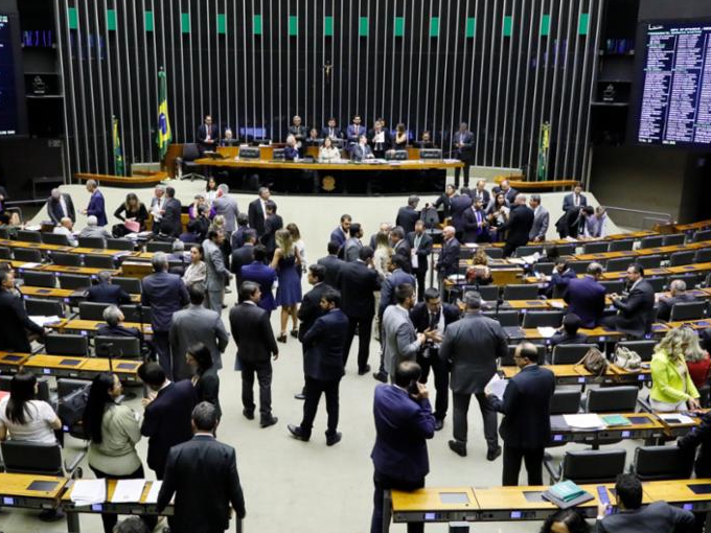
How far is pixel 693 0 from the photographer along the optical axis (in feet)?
46.7

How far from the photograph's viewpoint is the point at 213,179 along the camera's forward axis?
1661 cm

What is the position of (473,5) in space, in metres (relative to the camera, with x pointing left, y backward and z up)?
(-3.03, -19.44, 6.74)

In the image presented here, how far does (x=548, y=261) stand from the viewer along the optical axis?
10869mm

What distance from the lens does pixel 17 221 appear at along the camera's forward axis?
11.9m

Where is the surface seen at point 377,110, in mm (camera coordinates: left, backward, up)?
(-609, -20554, 4285)

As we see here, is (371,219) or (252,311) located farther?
(371,219)

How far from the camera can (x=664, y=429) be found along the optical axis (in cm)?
591

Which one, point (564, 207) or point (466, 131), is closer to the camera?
point (564, 207)

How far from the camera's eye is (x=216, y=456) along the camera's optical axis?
13.7ft

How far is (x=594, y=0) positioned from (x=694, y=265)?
29.6 ft

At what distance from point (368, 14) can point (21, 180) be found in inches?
387

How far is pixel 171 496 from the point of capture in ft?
14.6

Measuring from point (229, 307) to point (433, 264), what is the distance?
10.1ft

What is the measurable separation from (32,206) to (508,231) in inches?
469

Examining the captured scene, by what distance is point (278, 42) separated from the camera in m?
19.9

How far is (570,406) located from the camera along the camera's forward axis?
6312 millimetres

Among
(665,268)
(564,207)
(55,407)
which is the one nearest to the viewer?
(55,407)

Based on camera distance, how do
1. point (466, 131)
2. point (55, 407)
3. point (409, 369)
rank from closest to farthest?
1. point (409, 369)
2. point (55, 407)
3. point (466, 131)

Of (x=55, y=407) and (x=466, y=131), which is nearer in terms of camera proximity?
(x=55, y=407)

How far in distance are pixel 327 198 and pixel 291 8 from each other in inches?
257

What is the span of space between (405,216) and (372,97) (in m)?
10.1

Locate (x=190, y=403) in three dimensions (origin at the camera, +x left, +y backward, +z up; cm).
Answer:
(110, -497, -92)
